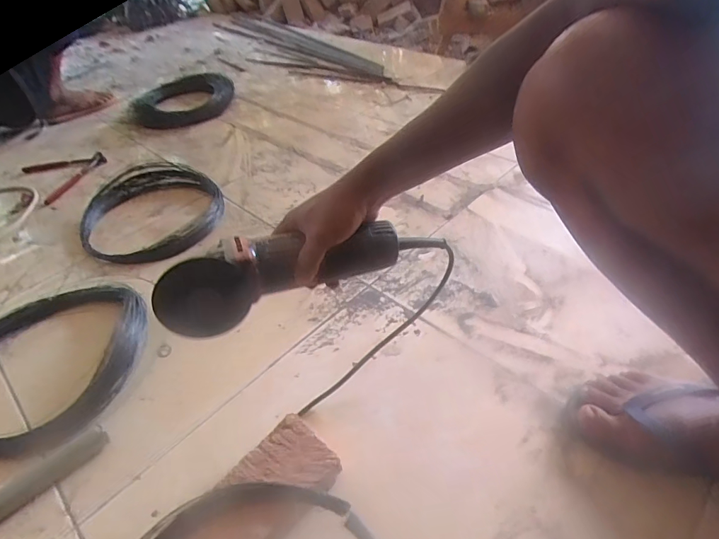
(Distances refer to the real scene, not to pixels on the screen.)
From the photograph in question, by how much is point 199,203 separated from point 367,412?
0.550 meters

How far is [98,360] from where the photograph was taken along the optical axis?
0.604 m

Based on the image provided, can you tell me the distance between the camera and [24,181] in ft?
3.132

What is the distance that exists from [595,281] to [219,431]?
57.7 cm

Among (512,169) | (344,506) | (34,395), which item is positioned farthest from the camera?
(512,169)

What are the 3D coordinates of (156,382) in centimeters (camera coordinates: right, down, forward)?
(-27.8, 15.5, 59.3)

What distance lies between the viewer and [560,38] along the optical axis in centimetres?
31.5

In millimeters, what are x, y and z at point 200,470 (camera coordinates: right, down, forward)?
(-189, 239, 514)

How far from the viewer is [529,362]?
58.3cm

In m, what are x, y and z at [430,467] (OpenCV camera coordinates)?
(0.082, 0.228, 0.499)

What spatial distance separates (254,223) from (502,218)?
1.516 feet

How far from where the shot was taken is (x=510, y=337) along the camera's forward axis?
2.005 ft

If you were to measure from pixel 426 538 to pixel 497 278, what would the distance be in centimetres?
39.3

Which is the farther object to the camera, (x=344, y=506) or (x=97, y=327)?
(x=97, y=327)

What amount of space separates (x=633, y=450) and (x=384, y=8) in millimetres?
1225

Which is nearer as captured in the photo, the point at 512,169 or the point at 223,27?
the point at 512,169

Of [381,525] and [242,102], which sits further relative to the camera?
[242,102]

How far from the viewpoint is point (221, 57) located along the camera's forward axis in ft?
3.949

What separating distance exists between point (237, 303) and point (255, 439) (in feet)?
0.677

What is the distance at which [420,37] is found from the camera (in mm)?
1402

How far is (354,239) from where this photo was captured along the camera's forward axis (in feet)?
1.533

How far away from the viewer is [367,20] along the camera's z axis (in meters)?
1.241

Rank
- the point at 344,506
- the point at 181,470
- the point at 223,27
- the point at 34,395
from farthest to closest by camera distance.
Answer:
1. the point at 223,27
2. the point at 34,395
3. the point at 181,470
4. the point at 344,506
